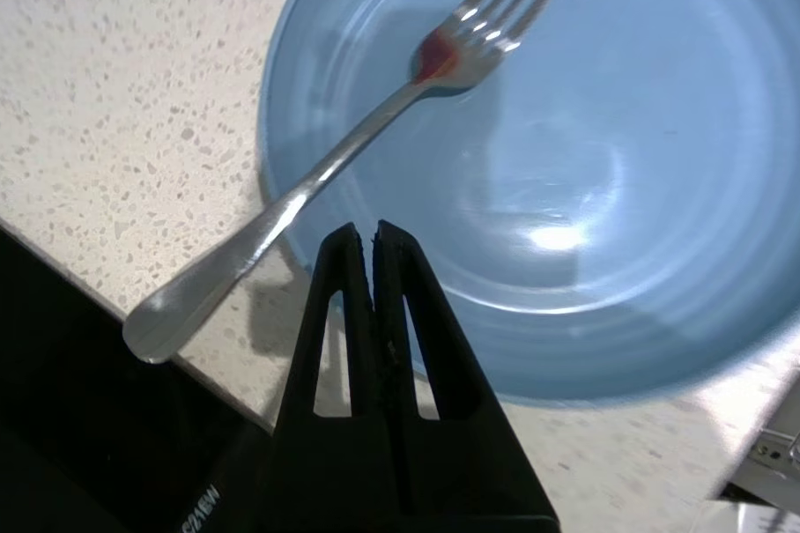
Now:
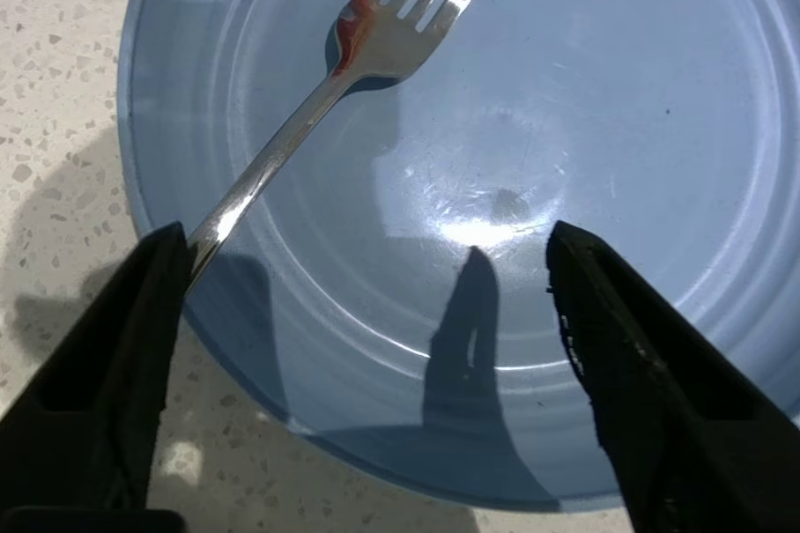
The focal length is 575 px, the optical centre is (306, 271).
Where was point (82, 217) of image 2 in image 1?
[223, 168]
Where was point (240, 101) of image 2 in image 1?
[344, 97]
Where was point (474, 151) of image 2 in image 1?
[516, 150]
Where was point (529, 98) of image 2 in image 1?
[566, 113]
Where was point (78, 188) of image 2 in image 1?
[223, 148]
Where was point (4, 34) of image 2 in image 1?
[188, 39]
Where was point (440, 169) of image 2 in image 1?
[487, 161]
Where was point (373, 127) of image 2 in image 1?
[440, 125]
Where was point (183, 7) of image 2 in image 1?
[313, 28]
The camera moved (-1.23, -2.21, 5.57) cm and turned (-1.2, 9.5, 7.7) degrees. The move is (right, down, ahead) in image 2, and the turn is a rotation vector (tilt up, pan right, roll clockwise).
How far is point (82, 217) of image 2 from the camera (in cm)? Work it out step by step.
In image 1: (223, 168)
Lens distortion: small
Without the rotation = (223, 168) rotated by (1.2, -9.5, -7.7) degrees = (107, 170)
Disparity in y = 170 - 217 = -47 px
Pixels from centre = 170 - 271 = -101 px
Depth = (focal length × move down - pixels from centre × move ahead) / disparity = (575 × (-2.21) - (-101) × 5.57) / (-47) = (-1270.75 - (-562.57)) / (-47) = -708.18 / (-47) = 15.1 cm
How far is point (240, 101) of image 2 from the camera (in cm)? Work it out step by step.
In image 1: (344, 97)
Lens distortion: small
Without the rotation = (344, 97) rotated by (1.2, -9.5, -7.7) degrees = (224, 86)
Disparity in x = 224 - 240 = -16 px
Pixels from centre = 224 - 306 = -82 px
Depth = (focal length × move right - pixels from centre × move ahead) / disparity = (575 × (-1.23) - (-82) × 5.57) / (-16) = (-707.25 - (-456.74)) / (-16) = -250.51 / (-16) = 15.7 cm
